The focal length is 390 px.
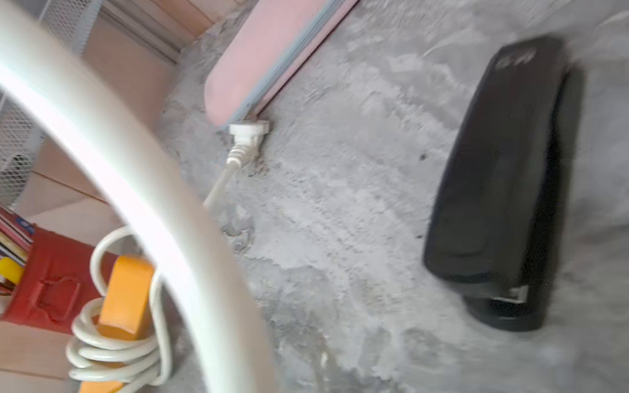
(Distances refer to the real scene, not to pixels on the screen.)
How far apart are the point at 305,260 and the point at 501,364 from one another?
0.407 feet

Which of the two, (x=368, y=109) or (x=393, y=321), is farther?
(x=368, y=109)

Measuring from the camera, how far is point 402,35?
10.69 inches

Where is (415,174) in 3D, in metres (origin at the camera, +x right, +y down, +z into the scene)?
(0.053, -0.010, 0.220)

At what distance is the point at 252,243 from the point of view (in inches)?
11.71

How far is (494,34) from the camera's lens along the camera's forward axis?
0.222 meters

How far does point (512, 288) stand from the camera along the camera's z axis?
0.140 meters

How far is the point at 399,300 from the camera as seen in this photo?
197mm

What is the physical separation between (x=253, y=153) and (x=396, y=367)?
0.197 m

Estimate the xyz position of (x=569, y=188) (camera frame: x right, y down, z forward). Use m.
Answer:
(0.098, -0.002, 0.167)

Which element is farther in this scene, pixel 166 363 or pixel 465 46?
pixel 166 363

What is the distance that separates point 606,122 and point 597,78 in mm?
20

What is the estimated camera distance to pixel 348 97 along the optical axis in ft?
0.936

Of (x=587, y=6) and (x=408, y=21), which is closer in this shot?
(x=587, y=6)

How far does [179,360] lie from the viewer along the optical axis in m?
0.305

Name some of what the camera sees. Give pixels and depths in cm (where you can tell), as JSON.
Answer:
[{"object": "black stapler", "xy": [504, 182], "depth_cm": 14.9}, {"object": "pink case", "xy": [285, 18], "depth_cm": 31.7}, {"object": "cord", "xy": [107, 134]}]

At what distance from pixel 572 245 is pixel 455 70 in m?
0.110

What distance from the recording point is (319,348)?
21.7 centimetres
